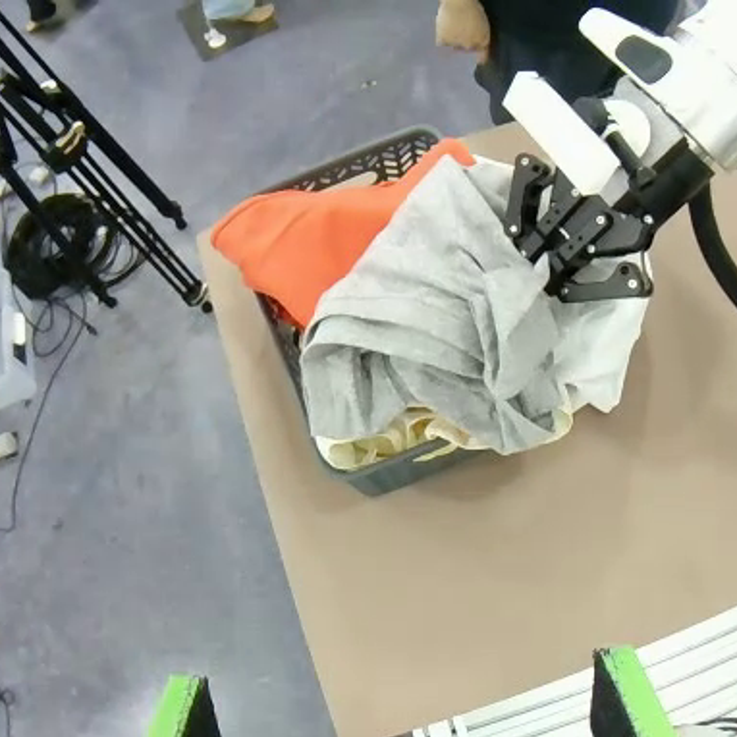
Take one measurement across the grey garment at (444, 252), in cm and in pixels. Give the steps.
Real size ≈ 18.9 cm
Opposite edges: (432, 410), (452, 158)
Size in pixels = √((452 − 432)² + (410 − 158)²) = 253 px
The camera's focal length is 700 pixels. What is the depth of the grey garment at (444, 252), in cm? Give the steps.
Depth = focal length × real size ÷ size in pixels = 700 × 18.9 ÷ 253 = 52.3 cm
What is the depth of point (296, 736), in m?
1.474
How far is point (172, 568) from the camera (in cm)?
160.4
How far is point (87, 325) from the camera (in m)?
1.814
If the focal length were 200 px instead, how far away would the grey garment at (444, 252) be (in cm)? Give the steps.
Depth = focal length × real size ÷ size in pixels = 200 × 18.9 ÷ 253 = 14.9 cm
